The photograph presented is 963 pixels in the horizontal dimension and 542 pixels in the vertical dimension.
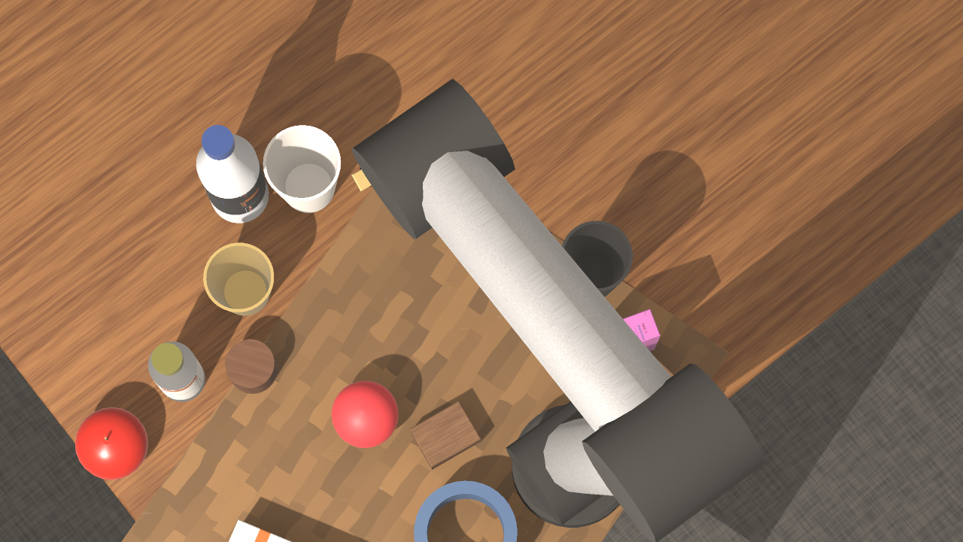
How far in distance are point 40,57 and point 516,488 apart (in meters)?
0.67

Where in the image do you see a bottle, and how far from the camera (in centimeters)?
[232, 175], 247.0 centimeters

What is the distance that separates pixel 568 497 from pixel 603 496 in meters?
0.10

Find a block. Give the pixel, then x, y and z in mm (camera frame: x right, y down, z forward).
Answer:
(445, 435), at (-36, 164, 2562)

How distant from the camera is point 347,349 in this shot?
2.60 metres

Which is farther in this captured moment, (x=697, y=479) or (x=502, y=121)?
(x=502, y=121)

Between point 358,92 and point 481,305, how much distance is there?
0.26 meters

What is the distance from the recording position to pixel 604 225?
252.1 centimetres

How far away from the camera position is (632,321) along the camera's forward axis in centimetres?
252.0

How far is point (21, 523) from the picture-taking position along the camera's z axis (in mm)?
3299

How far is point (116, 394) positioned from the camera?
102.19 inches

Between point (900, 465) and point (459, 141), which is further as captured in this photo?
point (900, 465)

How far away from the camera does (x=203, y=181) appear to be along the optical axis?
249.4 cm

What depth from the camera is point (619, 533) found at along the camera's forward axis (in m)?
3.30

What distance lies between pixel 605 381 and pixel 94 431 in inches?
30.81

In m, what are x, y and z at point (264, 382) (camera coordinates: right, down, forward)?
(-0.216, 0.111, 2.557)

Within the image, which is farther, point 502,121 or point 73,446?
point 73,446

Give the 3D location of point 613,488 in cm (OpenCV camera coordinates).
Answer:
(9.8, 16.2, 190.7)

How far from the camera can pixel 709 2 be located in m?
2.68
